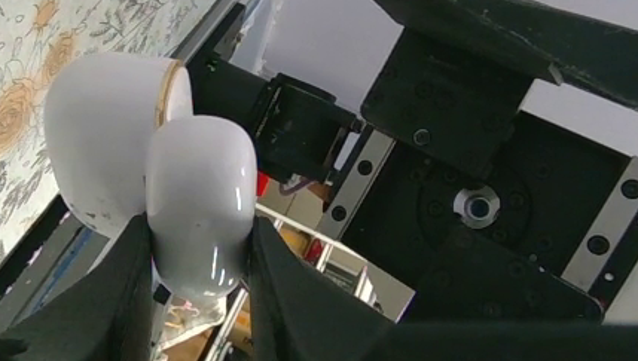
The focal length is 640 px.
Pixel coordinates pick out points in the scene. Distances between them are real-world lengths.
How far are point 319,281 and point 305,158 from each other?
0.434m

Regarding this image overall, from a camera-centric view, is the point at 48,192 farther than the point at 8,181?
Yes

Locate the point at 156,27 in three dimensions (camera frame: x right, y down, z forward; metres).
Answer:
(-0.114, -0.107, 0.431)

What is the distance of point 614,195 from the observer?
0.215 meters

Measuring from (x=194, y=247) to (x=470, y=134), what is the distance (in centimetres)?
13.4

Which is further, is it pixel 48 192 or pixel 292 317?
pixel 48 192

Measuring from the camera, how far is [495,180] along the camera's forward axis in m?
0.236

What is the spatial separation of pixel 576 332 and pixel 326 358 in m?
0.034

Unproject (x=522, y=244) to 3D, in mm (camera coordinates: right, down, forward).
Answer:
(68, 21, 233)

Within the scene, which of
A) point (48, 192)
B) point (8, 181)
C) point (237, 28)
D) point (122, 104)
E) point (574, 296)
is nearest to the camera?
point (122, 104)

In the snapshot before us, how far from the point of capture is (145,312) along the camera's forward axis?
0.113 meters

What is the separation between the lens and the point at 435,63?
0.235m

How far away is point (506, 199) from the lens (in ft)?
0.772

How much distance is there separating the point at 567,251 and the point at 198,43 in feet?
1.331

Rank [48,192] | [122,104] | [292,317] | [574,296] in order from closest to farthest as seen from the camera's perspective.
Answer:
[292,317] → [122,104] → [574,296] → [48,192]

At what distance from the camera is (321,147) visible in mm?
540

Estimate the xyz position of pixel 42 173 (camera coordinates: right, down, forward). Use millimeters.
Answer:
(-161, -4, 353)

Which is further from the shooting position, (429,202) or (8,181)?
(8,181)

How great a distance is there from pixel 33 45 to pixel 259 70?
685 mm

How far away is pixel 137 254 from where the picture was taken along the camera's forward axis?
0.113 meters

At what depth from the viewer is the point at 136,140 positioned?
0.121 meters

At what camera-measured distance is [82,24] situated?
1.032 ft

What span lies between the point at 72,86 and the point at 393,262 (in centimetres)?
15.5
